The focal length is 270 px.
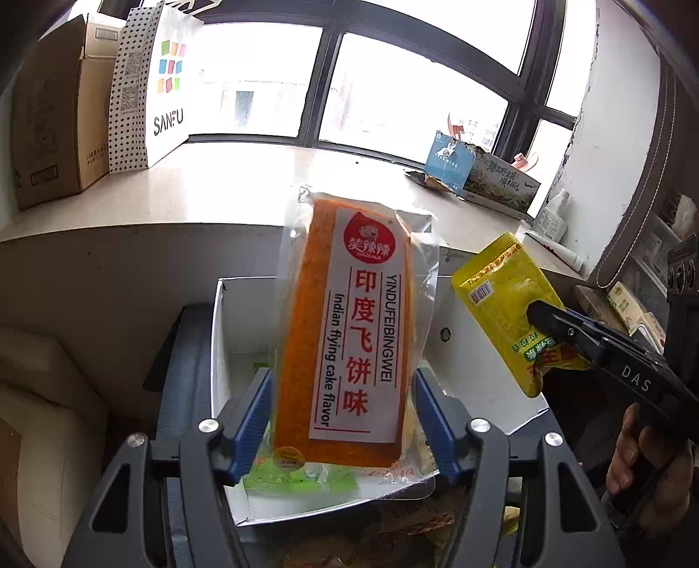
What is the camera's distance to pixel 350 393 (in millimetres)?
104

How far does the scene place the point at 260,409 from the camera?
9.3 centimetres

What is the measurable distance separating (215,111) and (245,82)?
4.95 inches

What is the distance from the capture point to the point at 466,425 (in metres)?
0.075

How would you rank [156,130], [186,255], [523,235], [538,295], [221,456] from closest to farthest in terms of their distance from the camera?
[221,456] → [538,295] → [186,255] → [156,130] → [523,235]

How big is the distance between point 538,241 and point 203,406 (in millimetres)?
842

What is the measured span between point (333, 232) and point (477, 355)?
263mm

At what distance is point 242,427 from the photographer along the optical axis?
0.077 metres

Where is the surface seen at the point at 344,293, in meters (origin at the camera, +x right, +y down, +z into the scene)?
(0.000, -0.004, 0.116)

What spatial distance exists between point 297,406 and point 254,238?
25.7cm

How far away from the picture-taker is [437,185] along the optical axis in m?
0.600

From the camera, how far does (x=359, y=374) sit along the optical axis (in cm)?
10.7

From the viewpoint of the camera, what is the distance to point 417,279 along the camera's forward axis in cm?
13.2

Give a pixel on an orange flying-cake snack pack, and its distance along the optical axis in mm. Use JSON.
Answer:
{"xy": [350, 332], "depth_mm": 111}

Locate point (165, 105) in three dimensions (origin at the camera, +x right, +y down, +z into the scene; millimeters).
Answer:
(-419, -461, 392)

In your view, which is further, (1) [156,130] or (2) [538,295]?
(1) [156,130]

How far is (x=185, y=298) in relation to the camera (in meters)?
0.339

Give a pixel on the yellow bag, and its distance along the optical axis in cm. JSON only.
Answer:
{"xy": [507, 302], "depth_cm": 17.7}

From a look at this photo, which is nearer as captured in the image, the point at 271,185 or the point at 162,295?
the point at 162,295

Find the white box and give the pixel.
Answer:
(219, 350)
